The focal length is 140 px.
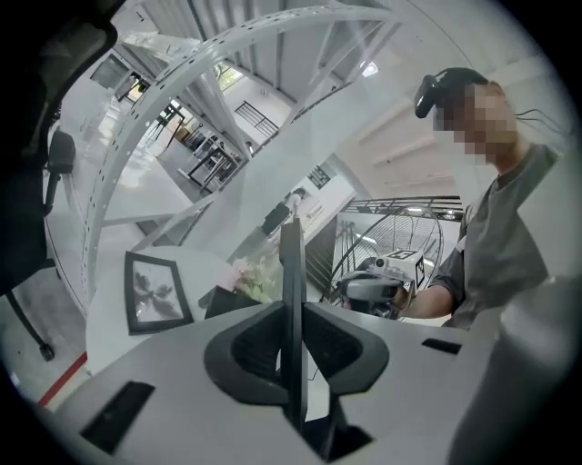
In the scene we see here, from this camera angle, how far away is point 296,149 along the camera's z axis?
0.554m

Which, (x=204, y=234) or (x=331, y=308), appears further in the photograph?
(x=204, y=234)

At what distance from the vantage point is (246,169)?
544mm

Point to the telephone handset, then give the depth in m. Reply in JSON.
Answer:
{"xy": [291, 264], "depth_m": 0.116}

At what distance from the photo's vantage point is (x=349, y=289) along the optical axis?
181 millimetres

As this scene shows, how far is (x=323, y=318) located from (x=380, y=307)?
197 millimetres

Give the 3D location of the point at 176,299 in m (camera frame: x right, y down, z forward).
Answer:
(-0.212, 0.124, 0.200)

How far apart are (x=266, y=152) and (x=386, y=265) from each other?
1.940ft

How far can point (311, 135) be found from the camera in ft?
1.794

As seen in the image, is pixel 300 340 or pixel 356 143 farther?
pixel 356 143

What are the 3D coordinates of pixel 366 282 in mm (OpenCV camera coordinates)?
(114, 75, 185)

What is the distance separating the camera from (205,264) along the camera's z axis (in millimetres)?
351

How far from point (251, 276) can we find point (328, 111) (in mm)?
792

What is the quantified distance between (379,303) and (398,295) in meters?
0.041

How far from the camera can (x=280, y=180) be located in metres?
0.578

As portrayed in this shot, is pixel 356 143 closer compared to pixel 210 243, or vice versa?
pixel 210 243

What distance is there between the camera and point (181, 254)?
0.300m

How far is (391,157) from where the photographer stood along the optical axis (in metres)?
3.966
